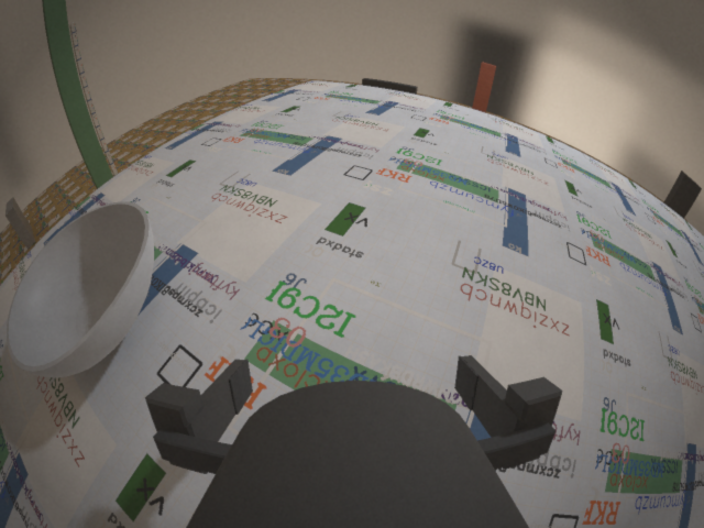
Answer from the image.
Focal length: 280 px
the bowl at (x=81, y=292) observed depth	14.8 cm
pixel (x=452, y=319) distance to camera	15.6 cm
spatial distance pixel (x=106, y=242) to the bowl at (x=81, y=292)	4.7 cm
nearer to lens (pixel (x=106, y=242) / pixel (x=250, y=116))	Pixel (x=106, y=242)
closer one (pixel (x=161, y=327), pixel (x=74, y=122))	Pixel (x=161, y=327)
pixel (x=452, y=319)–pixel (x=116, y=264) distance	25.1 cm
